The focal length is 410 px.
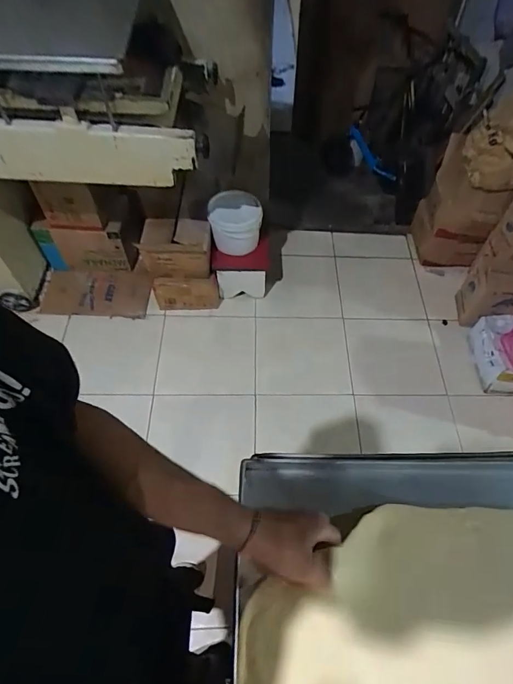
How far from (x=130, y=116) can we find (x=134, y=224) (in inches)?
28.99

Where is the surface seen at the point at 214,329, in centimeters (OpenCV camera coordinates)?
(-18.0, -4.5, 186.0)

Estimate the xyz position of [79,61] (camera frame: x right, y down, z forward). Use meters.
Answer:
(-0.373, -0.592, 0.982)

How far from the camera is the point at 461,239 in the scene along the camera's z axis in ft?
6.10

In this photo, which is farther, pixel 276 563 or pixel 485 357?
pixel 485 357

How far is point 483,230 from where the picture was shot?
178.8 centimetres

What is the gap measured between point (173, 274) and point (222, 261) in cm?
21.9

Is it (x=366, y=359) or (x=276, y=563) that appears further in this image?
(x=366, y=359)

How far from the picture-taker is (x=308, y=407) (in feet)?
5.40

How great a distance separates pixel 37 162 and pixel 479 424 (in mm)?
1769

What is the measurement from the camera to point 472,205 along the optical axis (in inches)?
69.38

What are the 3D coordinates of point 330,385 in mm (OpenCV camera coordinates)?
(315, 191, 1698)

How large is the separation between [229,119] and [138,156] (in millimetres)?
626

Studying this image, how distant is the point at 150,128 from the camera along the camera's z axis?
131.9cm

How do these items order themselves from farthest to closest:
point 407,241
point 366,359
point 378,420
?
point 407,241, point 366,359, point 378,420

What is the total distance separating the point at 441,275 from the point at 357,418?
2.927 ft

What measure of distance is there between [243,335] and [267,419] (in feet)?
1.36

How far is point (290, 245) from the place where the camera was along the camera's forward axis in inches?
85.83

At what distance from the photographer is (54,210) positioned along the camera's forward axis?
6.073 ft

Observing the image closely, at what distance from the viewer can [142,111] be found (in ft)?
4.28

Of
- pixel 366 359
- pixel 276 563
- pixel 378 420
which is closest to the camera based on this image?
pixel 276 563

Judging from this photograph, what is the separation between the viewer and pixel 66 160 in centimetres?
139.8

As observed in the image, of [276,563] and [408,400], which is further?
[408,400]
